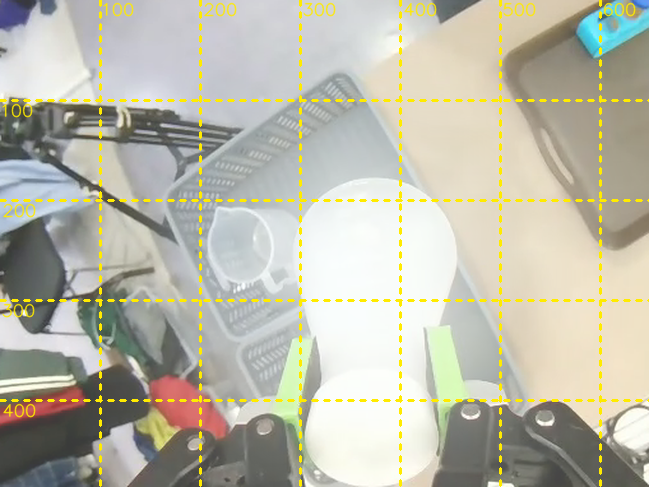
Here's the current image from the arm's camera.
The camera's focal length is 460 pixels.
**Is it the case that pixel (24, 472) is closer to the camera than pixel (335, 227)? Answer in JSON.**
{"result": false}

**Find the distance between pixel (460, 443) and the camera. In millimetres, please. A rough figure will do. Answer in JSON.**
{"result_mm": 94}

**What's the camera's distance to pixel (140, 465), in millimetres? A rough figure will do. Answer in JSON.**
{"result_mm": 2075}

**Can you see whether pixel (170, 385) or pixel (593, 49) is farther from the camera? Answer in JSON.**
{"result": "pixel (170, 385)"}

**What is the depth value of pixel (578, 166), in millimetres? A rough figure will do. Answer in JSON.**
{"result_mm": 530}

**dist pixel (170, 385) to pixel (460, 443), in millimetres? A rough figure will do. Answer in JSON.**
{"result_mm": 1795}

